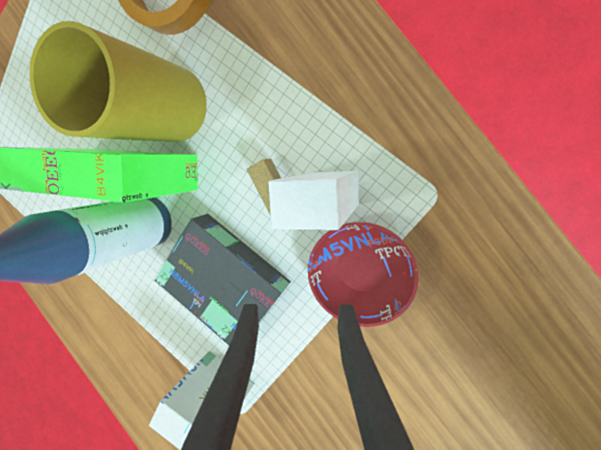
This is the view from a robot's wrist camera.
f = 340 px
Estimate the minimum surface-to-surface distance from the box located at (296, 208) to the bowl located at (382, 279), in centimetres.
about 1.2 centimeters
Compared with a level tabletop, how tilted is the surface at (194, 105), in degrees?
about 89 degrees
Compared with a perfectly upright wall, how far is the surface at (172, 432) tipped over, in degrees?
about 90 degrees
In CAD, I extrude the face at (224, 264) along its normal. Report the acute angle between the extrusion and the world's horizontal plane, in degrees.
about 90 degrees
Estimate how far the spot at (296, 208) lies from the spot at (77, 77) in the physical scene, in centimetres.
about 23.3 centimeters
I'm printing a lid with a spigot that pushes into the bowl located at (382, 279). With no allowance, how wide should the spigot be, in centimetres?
about 9.4 centimeters
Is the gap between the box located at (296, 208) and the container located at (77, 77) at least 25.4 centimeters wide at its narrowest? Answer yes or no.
no
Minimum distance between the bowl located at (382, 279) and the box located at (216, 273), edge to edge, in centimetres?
about 2.9 centimeters
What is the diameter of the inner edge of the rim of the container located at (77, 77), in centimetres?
about 7.3 centimeters
